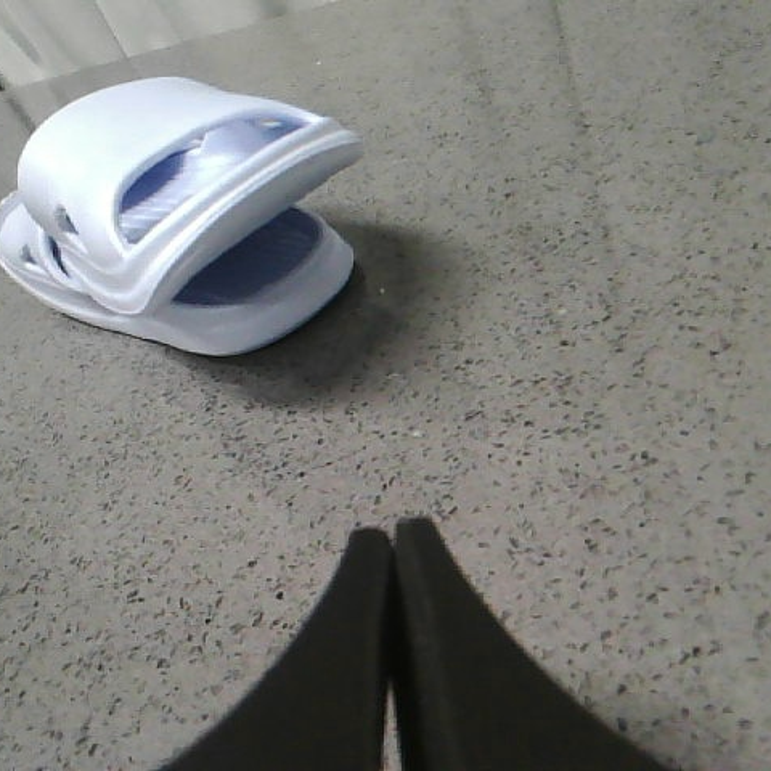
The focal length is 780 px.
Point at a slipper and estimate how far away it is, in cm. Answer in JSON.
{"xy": [151, 224], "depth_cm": 23.4}
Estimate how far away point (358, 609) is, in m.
0.088
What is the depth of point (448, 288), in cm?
29.7
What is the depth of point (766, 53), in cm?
33.1
